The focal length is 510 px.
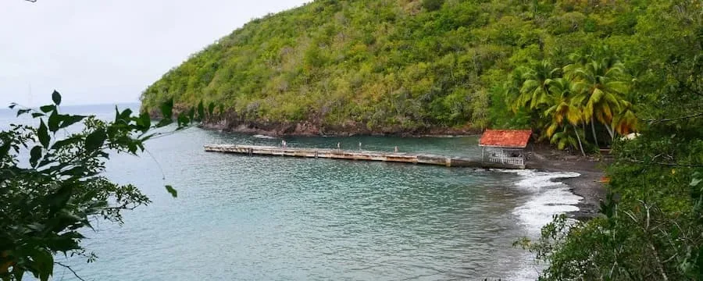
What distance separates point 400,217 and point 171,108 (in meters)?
21.5

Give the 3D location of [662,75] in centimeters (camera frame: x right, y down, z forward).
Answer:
(714, -150, 1165)

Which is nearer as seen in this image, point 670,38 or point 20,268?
point 20,268

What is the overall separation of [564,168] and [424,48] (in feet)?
117

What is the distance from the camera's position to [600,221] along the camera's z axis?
29.5 feet

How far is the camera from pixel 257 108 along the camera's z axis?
69.7 m

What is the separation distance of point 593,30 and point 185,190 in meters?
47.8

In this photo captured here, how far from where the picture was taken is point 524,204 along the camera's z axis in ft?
79.7

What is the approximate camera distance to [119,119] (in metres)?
2.89

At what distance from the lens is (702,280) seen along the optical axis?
8.99 ft

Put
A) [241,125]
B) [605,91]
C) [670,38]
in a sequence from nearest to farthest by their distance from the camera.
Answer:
[670,38] < [605,91] < [241,125]

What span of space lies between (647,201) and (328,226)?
1654 centimetres

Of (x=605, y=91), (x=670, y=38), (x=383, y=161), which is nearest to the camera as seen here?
(x=670, y=38)

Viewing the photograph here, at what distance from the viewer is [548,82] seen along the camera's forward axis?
36031 mm

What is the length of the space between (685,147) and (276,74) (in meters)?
72.2

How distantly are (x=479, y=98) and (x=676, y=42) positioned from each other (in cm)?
3863

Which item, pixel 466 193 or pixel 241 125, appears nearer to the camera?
pixel 466 193

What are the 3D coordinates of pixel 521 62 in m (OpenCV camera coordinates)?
(18.33, -8.47, 54.75)

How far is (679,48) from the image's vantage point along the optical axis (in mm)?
15156

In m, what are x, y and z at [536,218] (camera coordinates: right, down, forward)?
(7.97, 3.35, 21.91)

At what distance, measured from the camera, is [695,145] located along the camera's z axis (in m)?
9.62

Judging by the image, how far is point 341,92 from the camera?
2520 inches

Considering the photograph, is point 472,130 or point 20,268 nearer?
point 20,268
